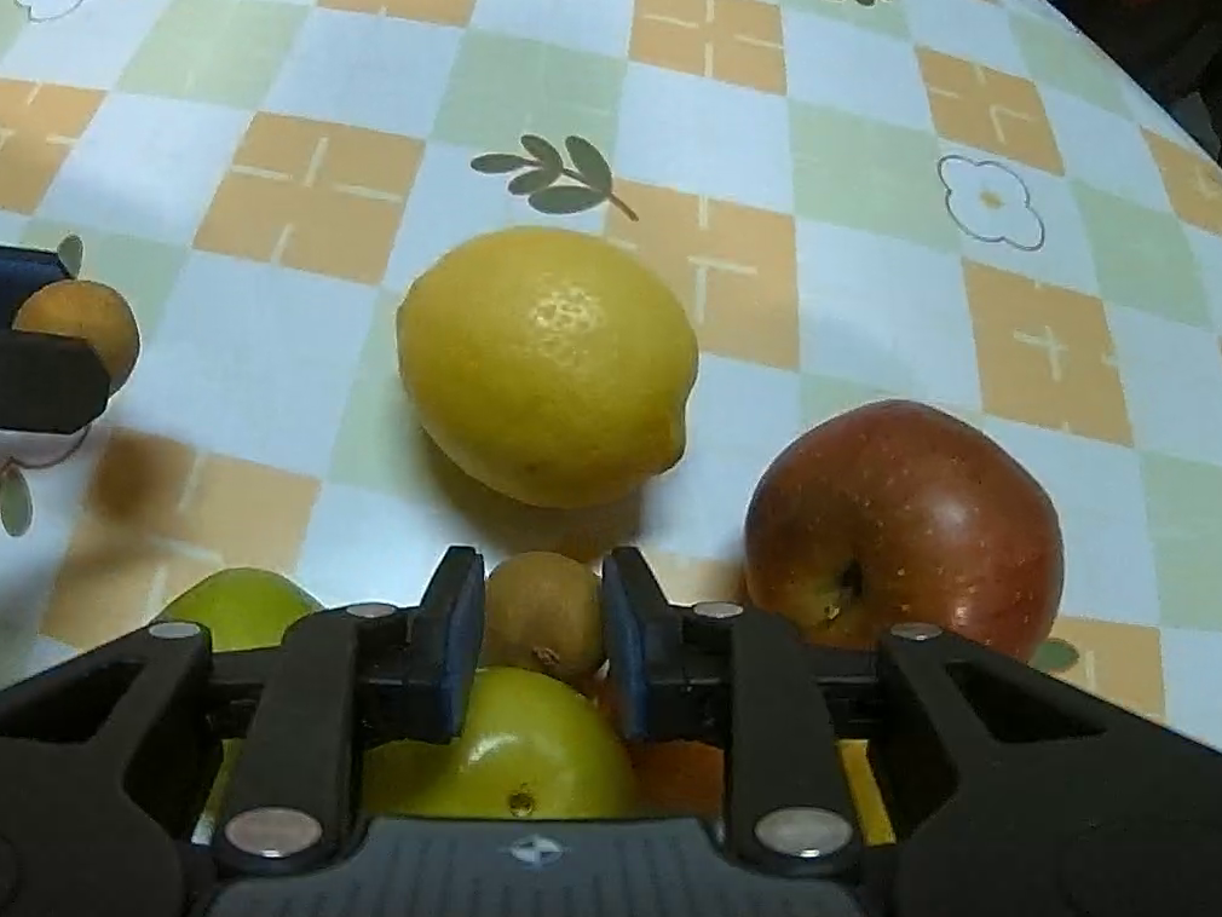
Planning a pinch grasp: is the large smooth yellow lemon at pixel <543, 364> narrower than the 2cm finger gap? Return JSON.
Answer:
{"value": false}
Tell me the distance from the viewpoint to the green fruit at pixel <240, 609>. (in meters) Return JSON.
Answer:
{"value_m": 0.138}
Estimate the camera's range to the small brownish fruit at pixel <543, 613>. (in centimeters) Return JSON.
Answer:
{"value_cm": 14.7}
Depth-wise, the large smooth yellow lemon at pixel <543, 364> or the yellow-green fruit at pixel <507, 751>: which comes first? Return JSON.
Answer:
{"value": "yellow-green fruit"}
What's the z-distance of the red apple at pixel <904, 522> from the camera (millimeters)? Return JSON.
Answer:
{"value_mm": 144}
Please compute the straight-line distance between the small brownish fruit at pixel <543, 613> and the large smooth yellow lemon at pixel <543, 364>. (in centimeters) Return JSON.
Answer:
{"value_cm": 4.5}
